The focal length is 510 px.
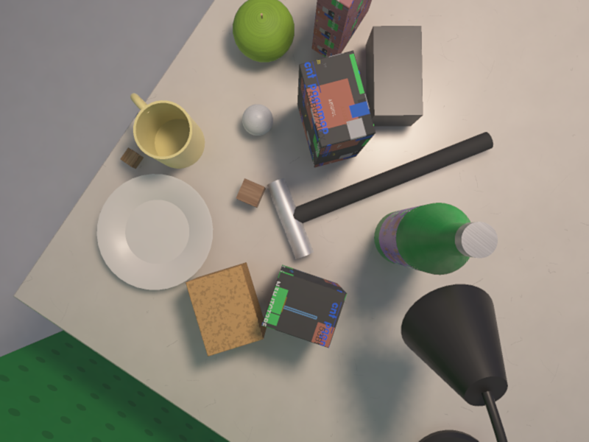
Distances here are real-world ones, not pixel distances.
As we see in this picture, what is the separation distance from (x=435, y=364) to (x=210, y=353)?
285 mm

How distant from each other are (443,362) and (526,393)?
1.068ft

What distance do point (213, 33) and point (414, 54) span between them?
0.934 ft

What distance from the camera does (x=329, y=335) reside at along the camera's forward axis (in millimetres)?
592

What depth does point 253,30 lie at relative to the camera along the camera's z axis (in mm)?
651

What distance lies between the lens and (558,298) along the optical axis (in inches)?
28.30

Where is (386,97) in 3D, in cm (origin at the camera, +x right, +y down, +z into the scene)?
(11.9, -15.9, 65.8)

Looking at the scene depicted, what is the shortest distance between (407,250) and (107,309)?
0.434m

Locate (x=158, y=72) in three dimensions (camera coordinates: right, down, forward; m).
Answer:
(-0.385, -0.420, 1.442)

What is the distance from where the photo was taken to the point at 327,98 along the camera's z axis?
55.2cm

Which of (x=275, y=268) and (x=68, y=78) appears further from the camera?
(x=68, y=78)

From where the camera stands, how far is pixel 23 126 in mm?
1436

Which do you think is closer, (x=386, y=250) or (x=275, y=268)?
(x=386, y=250)

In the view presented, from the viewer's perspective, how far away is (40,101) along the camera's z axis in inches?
56.62

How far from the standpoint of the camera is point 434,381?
2.345 ft

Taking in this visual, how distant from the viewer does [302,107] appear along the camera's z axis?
65.7 centimetres

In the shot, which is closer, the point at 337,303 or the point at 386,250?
the point at 337,303
